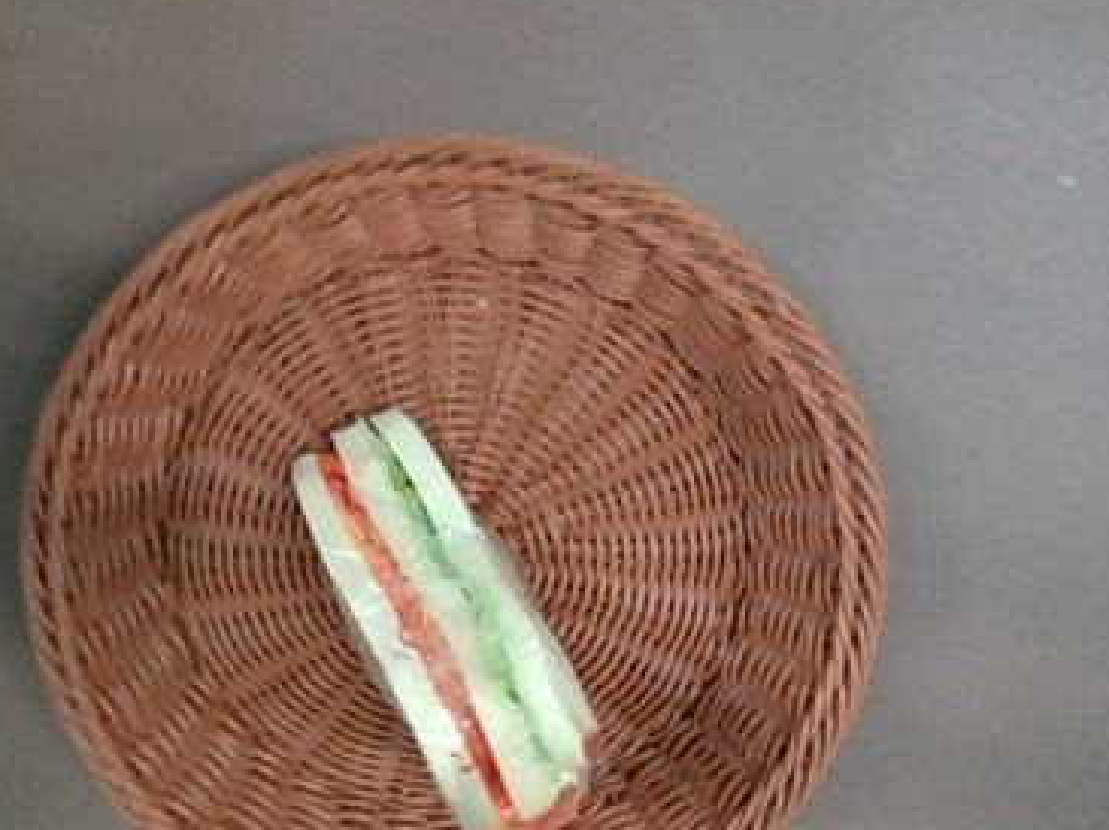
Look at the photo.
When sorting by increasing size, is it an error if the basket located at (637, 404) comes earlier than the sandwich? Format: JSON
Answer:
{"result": "yes"}
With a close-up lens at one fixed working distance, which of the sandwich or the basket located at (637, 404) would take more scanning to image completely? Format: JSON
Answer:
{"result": "the basket"}
